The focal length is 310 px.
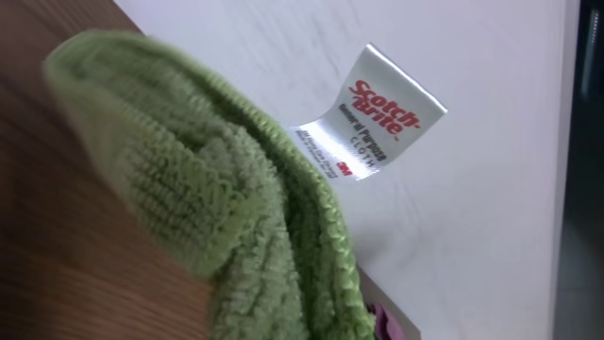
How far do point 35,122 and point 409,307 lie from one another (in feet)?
3.045

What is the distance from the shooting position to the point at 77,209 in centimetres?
21.5

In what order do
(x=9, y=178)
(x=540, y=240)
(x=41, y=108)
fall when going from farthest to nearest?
(x=540, y=240)
(x=41, y=108)
(x=9, y=178)

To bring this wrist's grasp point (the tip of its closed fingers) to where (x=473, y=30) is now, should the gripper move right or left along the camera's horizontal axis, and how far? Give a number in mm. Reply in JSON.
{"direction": "right", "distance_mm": 171}

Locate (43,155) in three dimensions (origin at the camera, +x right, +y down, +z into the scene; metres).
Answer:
(-0.175, -0.010, 0.204)

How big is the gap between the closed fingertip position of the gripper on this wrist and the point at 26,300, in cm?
18.9

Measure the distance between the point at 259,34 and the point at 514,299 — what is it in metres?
0.908

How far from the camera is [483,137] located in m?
0.408

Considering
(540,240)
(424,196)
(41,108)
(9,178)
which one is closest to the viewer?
(9,178)

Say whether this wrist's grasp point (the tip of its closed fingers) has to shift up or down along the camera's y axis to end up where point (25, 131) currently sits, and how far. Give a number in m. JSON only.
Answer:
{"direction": "up", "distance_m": 0.059}

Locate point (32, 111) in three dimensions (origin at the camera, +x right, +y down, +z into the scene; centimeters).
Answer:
(-18.3, -4.0, 20.4)

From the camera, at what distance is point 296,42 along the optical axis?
1.065ft

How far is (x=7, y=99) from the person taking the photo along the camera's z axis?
0.193 metres

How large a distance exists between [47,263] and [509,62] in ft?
1.465

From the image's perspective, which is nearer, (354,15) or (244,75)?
(354,15)

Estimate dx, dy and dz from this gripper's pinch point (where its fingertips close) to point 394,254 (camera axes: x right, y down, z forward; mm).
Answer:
(190, 143, 550)

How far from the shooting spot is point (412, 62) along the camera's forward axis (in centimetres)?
33.2

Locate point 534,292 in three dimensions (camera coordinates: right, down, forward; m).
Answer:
(0.576, 0.304, 0.758)

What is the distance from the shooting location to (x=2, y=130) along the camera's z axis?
0.616 ft

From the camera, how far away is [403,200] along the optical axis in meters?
0.510

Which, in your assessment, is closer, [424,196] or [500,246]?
[424,196]

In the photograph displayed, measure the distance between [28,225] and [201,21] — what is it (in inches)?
9.01

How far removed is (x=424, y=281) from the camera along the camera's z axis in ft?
2.434

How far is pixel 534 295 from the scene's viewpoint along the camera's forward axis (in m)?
0.767

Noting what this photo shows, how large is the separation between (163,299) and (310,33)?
0.287 m

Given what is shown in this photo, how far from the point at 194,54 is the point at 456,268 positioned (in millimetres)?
674

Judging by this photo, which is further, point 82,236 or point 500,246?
point 500,246
